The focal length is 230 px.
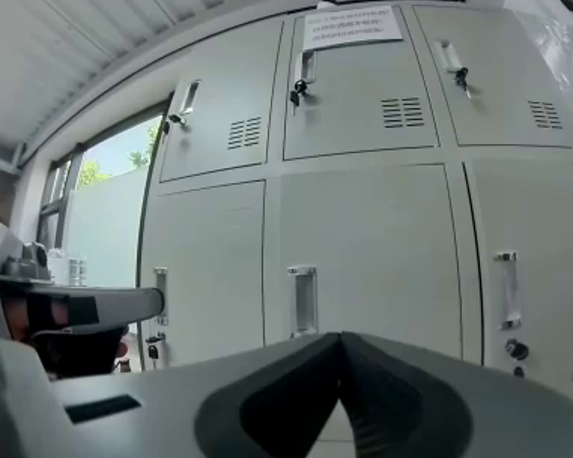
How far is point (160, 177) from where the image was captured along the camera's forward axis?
1.585 ft

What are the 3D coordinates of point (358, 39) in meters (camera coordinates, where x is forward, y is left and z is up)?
(0.374, -0.132, 0.401)

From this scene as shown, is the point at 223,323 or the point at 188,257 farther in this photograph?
the point at 188,257

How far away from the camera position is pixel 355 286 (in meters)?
0.300

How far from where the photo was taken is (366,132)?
13.20 inches

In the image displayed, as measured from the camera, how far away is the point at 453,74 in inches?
11.58

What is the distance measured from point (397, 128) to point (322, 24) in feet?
1.142

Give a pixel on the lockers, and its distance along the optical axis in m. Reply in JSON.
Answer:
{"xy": [366, 229], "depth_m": 0.309}

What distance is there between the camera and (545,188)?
21.0 cm

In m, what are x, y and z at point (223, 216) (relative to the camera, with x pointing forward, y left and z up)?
(0.400, 0.110, 0.020)

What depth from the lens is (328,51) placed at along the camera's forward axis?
1.298 feet

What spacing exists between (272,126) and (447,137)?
11.97 inches

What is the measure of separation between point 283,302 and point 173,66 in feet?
6.037

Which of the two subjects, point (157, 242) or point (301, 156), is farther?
point (157, 242)

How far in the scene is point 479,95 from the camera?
27.2 centimetres

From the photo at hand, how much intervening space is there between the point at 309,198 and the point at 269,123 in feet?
0.565

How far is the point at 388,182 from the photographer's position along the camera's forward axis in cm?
30.8

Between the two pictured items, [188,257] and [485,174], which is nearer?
[485,174]
